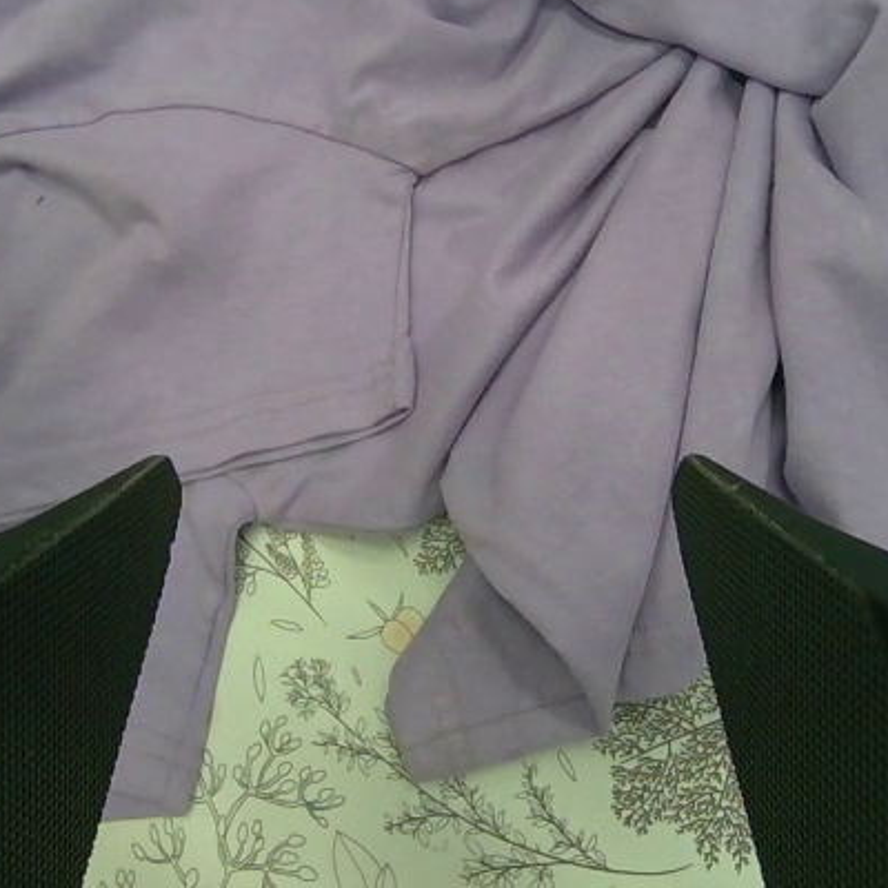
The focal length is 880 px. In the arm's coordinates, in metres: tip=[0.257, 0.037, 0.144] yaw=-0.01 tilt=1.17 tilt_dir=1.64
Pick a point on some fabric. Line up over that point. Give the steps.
Fabric: pixel (389, 172)
Spot straight below the gripper: (497, 537)
Offset right in the image ≈ -0.040 m
Offset up in the image ≈ 0.134 m
Image right, in the arm's axes = (cos(yaw), sin(yaw)) = (cos(-0.01), sin(-0.01)) = (1.000, -0.010)
Image up, in the arm's axes = (-sin(yaw), cos(yaw)) = (0.010, 1.000)
Move = offset right × image right + offset up × image up = -0.040 × (1.000, -0.010) + 0.134 × (0.010, 1.000) = (-0.039, 0.134) m
Goal = tip + move = (0.257, 0.037) + (-0.039, 0.134) = (0.218, 0.171) m
Distance to move = √((-0.039)² + 0.134²) = 0.140 m
Lined up before the move (within 0.02 m)? 0.140 ≥ 0.02, so no
